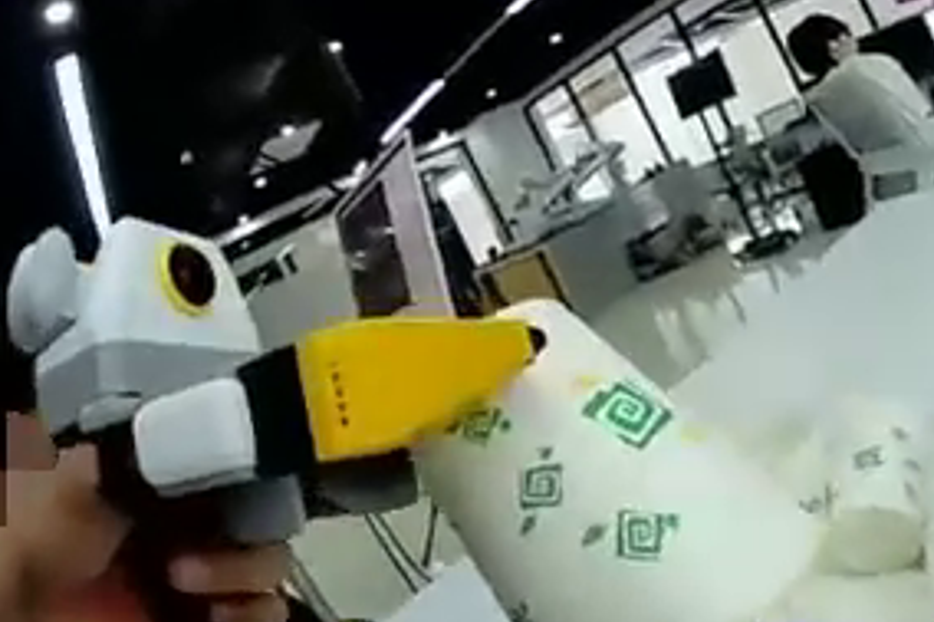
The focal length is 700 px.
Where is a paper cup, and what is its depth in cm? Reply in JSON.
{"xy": [633, 544], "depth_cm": 11.9}
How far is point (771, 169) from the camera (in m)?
4.82
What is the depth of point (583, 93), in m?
5.41
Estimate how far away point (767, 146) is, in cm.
477.2
